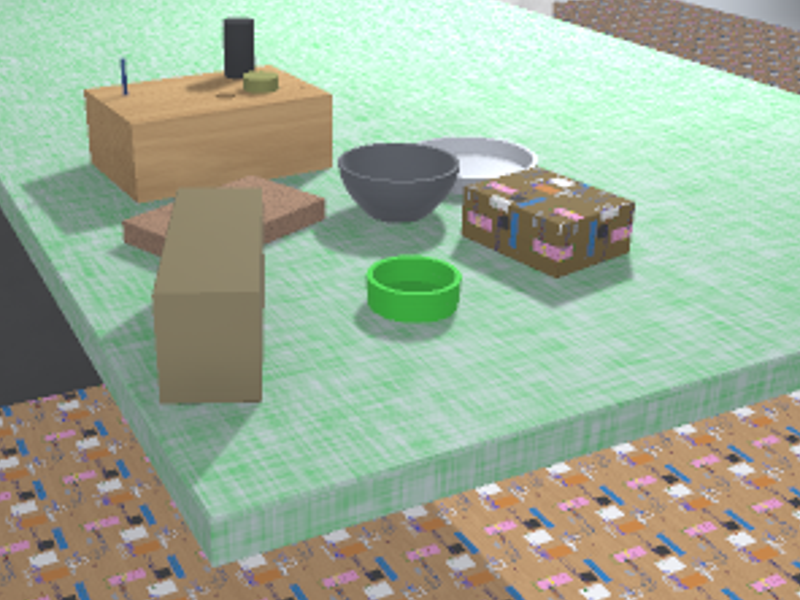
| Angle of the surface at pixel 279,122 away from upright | 0° |
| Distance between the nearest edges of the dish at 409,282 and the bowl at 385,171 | 90 mm |
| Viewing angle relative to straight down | 64° |
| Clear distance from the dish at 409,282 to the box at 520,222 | 74 mm |
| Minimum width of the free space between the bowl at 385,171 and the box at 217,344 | 118 mm |
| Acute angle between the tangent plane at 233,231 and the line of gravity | 90° |
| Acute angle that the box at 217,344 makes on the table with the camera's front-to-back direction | 7° |
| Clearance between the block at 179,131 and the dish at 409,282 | 235 mm |
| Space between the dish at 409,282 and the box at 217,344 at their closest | 69 mm |
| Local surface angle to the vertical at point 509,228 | 0° |
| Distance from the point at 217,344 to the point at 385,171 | 354 mm |
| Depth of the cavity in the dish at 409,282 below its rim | 17 mm |
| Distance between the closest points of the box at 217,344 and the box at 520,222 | 168 mm |
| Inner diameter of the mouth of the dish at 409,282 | 56 mm |
